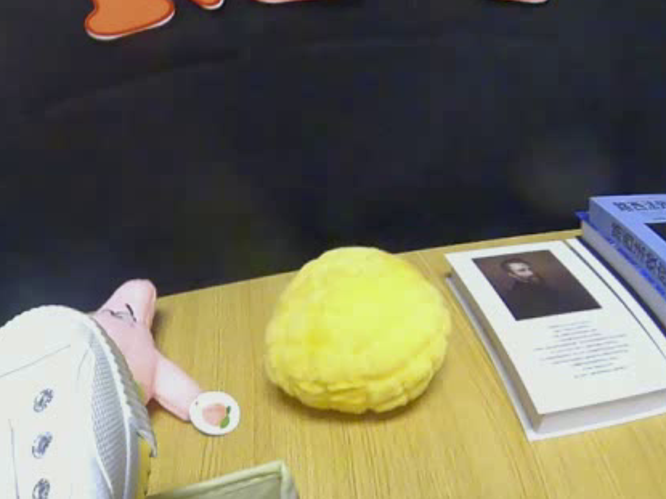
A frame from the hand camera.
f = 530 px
- What's the camera's distance to the yellow bun-shaped cushion @ 357,328?
- about 401 mm
- distance the spot at 294,233 and the pink toy @ 151,352
- about 347 mm
- How far away does the spot at 217,55 sit from the point where this was shot?
- about 641 mm
